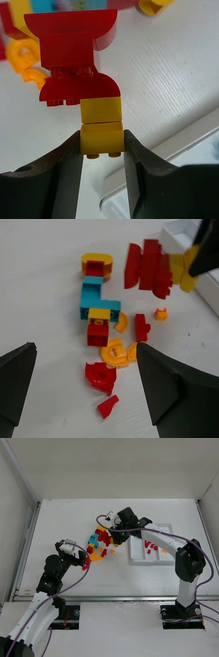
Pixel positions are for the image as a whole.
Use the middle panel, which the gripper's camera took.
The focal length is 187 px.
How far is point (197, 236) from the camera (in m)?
0.243
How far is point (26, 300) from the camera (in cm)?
36.8
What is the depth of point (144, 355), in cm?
12.7
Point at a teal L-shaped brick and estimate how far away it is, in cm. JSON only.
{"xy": [93, 302], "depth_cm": 29.0}
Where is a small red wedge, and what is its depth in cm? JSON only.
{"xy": [107, 406], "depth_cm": 26.2}
